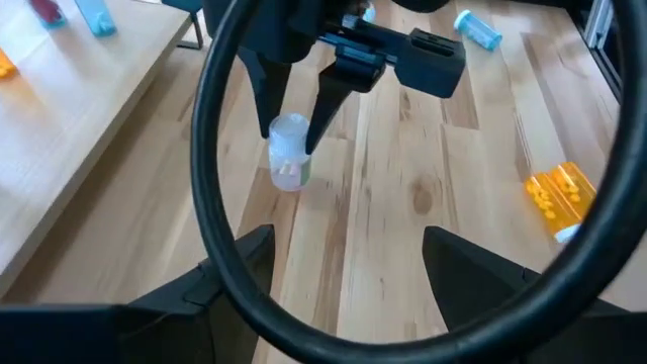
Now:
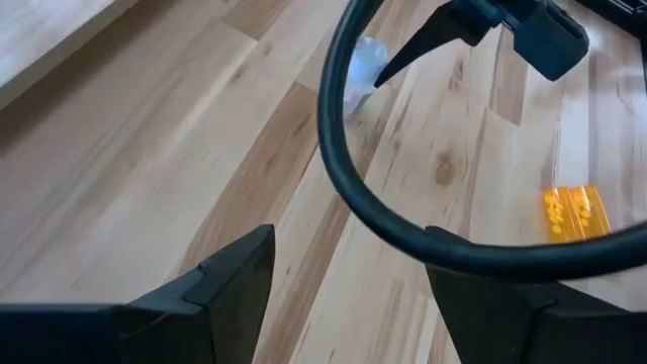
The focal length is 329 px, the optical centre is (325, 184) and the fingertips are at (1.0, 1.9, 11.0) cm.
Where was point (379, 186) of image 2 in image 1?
[363, 239]
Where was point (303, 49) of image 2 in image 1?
[257, 136]
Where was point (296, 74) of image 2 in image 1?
[257, 162]
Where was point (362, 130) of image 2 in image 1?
[331, 191]
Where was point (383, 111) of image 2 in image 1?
[346, 165]
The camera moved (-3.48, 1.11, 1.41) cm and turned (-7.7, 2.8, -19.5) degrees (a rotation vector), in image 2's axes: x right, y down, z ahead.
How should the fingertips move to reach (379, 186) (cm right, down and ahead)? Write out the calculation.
In image 1: (363, 239)
Lens distortion: small
Corrected for the turn = (363, 239) rotated by (7.7, -2.8, 19.5) degrees = (334, 202)
Disparity in x = 334 - 379 = -45 px
Pixels from centre = 334 - 325 = 9 px
Depth = (focal length · move right - pixels from centre · move ahead) / disparity = (329 · (-3.48) - 9 · 1.41) / (-45) = (-1144.92 - 12.69) / (-45) = -1157.61 / (-45) = 25.7 cm
Right of the camera = (x - centre x) · depth / focal length = (379 - 325) · 25.7 / 329 = 4.2 cm
Down from the camera = (y - centre y) · depth / focal length = (186 - 184) · 25.7 / 329 = 0.2 cm
From the fingertips = (right, down, depth) - fingertips = (4.2, 0.2, 25.7) - (1.0, 1.9, 11.0) = (3.2, -1.7, 14.7) cm
Would the fingertips close on that exact spot? no
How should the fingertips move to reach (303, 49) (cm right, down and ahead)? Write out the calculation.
In image 1: (257, 136)
Lens distortion: small
Corrected for the turn = (257, 136) rotated by (7.7, -2.8, 19.5) degrees = (266, 66)
Disparity in x = 266 - 303 = -37 px
Pixels from centre = 266 - 325 = -59 px
Depth = (focal length · move right - pixels from centre · move ahead) / disparity = (329 · (-3.48) - (-59) · 1.41) / (-37) = (-1144.92 - (-83.19)) / (-37) = -1061.73 / (-37) = 28.7 cm
Right of the camera ≈ -1.9 cm
Down from the camera ≈ -11.9 cm
From the fingertips = (right, down, depth) - fingertips = (-1.9, -11.9, 28.7) - (1.0, 1.9, 11.0) = (-2.9, -13.8, 17.7) cm
Would the fingertips close on that exact spot? no
